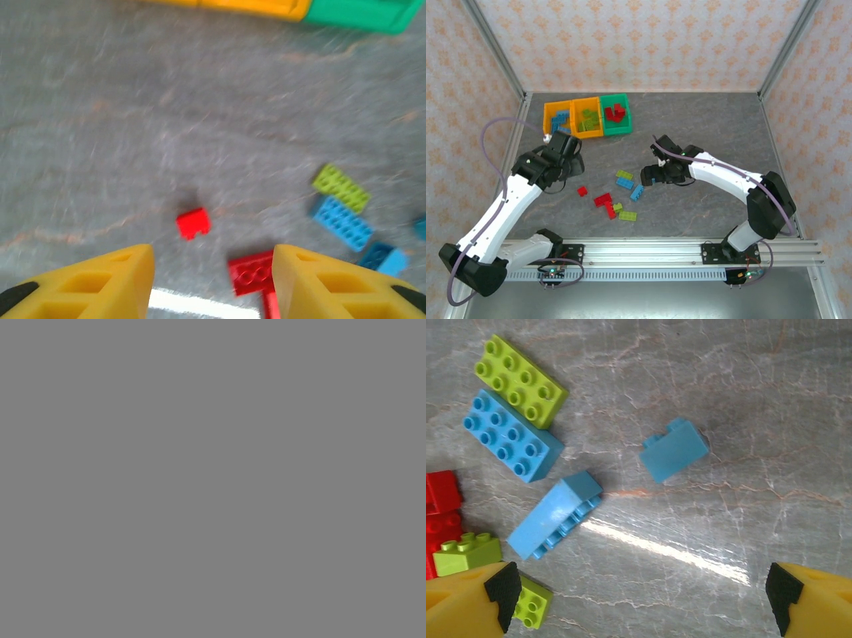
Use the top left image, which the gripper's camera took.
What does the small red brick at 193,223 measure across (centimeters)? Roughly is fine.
2 centimeters.
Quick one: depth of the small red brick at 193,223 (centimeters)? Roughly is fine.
26 centimeters.
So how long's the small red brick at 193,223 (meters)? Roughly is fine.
0.03 meters.
